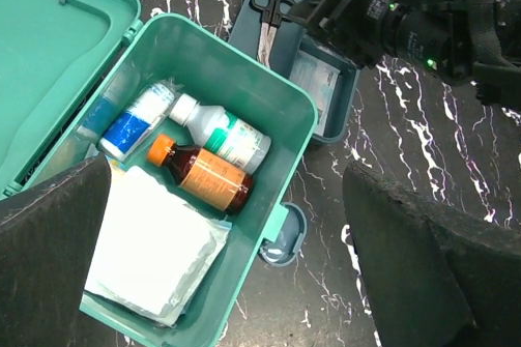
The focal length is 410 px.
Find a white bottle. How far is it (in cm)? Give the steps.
Position in the image: (223, 134)
Edges: (174, 104), (264, 157)
Span in the image = √((264 − 174)² + (157 − 104)²) = 104 px
Real span ≈ 9.9 cm
Depth = focal length × real span ÷ span in the image = 410 × 9.9 ÷ 104 = 39.0 cm
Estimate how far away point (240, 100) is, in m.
0.38
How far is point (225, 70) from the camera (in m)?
0.35
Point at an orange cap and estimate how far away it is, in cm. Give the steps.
Position in the image: (161, 148)
Edges: (152, 161), (169, 136)
Span in the image = √((169 − 152)² + (161 − 136)²) = 30 px
Real span ≈ 2.7 cm
Depth = focal length × real span ÷ span in the image = 410 × 2.7 ÷ 30 = 36.9 cm
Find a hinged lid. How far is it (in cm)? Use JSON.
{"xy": [16, 35], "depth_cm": 34.4}
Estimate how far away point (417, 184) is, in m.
0.48
